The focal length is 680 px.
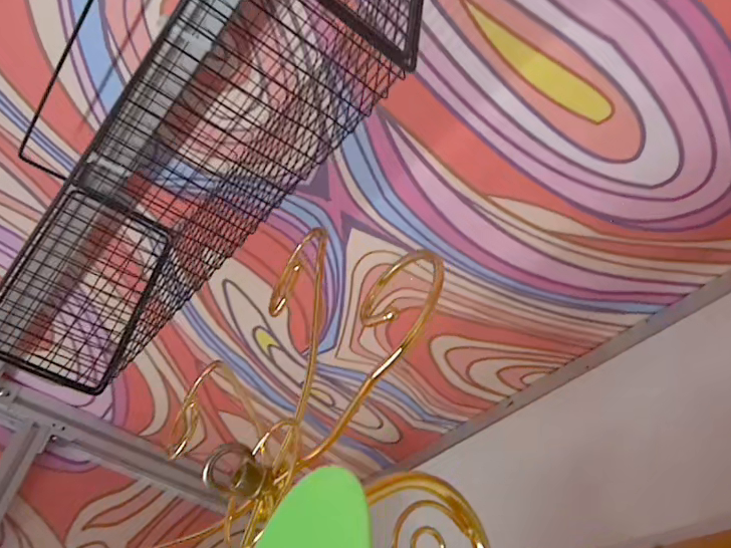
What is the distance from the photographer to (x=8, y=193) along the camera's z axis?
2.251 ft

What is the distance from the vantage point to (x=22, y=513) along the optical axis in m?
0.887

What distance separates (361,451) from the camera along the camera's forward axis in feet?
2.981

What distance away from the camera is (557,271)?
61.3 centimetres

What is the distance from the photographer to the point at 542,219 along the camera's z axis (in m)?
0.575

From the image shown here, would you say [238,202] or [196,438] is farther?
[196,438]

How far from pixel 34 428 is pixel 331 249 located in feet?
1.593

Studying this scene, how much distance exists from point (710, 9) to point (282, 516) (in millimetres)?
397

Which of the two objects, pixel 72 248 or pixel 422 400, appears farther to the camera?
pixel 422 400

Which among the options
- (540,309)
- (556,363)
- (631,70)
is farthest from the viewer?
(556,363)

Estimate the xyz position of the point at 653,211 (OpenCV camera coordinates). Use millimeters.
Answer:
(245, -50, 539)

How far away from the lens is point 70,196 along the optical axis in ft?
1.905

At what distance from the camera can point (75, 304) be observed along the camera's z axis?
781 millimetres

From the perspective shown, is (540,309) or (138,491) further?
(138,491)

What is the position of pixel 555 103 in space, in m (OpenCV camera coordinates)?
(0.147, -0.123, 0.492)

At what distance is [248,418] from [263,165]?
0.407 metres

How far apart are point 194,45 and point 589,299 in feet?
1.326

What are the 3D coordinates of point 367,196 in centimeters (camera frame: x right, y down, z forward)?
(0.5, -6.7, 60.2)

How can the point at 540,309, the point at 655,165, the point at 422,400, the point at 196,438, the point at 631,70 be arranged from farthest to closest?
the point at 196,438 > the point at 422,400 > the point at 540,309 > the point at 655,165 > the point at 631,70

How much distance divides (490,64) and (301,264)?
282mm

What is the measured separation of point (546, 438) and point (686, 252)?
0.217 m

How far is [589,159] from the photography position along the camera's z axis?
51.9 centimetres

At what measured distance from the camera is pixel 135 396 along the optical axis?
36.07 inches
